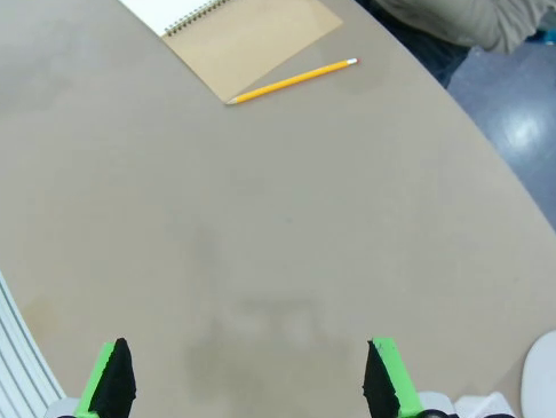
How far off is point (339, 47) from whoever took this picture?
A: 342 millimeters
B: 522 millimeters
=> B
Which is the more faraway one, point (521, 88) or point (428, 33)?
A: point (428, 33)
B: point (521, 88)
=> B
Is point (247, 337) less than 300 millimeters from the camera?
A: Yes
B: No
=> B
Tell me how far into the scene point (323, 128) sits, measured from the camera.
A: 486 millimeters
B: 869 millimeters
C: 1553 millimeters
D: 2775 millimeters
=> A
